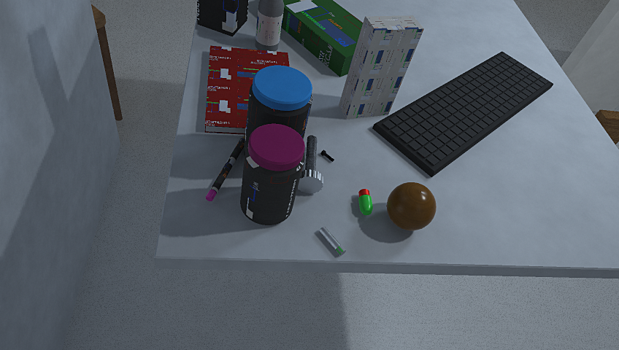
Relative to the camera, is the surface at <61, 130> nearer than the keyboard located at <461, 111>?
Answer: No
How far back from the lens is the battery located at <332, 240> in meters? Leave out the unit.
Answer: 0.579
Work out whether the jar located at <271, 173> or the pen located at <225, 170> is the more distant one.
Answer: pen
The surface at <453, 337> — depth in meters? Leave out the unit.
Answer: 1.460
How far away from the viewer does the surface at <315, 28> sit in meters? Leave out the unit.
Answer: 0.839
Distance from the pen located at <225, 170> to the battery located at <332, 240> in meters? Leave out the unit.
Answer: 0.180
